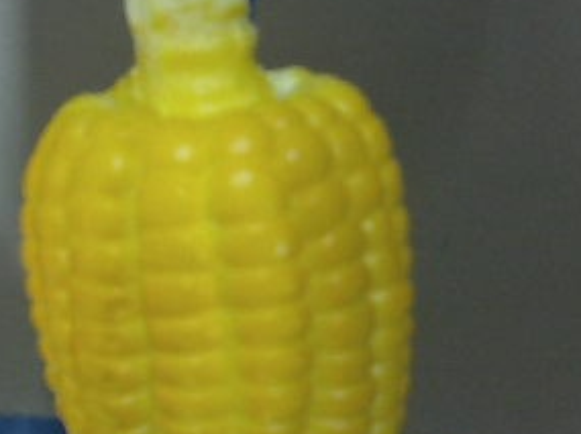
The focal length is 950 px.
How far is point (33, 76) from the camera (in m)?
0.162
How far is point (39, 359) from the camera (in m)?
0.175
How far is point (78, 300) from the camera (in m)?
0.116
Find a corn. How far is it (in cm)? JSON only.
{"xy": [217, 225], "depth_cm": 11.0}
